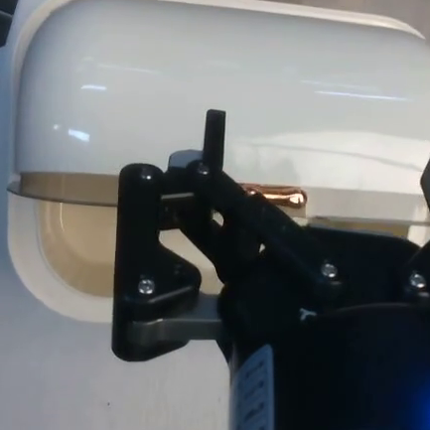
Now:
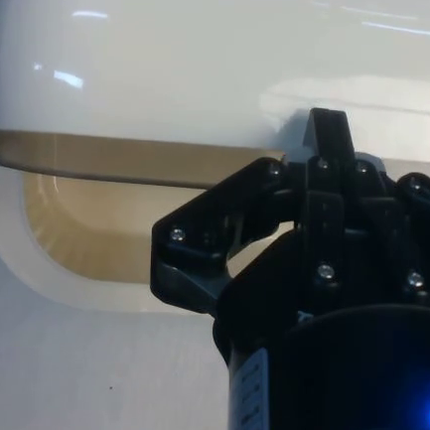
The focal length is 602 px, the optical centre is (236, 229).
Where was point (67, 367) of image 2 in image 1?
[70, 383]
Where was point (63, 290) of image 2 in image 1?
[70, 303]
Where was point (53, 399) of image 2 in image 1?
[57, 412]
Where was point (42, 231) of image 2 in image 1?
[53, 257]
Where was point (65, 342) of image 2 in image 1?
[68, 360]
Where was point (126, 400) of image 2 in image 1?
[122, 412]
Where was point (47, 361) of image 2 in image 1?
[52, 378]
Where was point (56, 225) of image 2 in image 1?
[62, 256]
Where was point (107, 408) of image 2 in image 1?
[105, 420]
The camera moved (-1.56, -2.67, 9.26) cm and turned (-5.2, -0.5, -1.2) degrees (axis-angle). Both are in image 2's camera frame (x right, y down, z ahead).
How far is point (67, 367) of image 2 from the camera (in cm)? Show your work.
Match in image 1: (70, 383)
Lens distortion: small
Corrected for the turn = (70, 383) rotated by (5.2, 0.5, 1.2) degrees = (76, 322)
Parallax in y = 322 - 367 = -45 px
Pixels from centre = 322 - 229 = 93 px
Depth = (focal length * move down - pixels from centre * move ahead) / parallax = (602 * (-2.67) - 93 * 9.26) / (-45) = (-1607.34 - 861.18) / (-45) = -2468.52 / (-45) = 54.9 cm
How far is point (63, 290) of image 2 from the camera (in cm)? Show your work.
Match in image 1: (70, 303)
Lens distortion: small
Corrected for the turn = (70, 303) rotated by (5.2, 0.5, 1.2) degrees = (76, 244)
Parallax in y = 244 - 290 = -46 px
Pixels from centre = 244 - 229 = 15 px
Depth = (focal length * move down - pixels from centre * move ahead) / parallax = (602 * (-2.67) - 15 * 9.26) / (-46) = (-1607.34 - 138.9) / (-46) = -1746.24 / (-46) = 38.0 cm
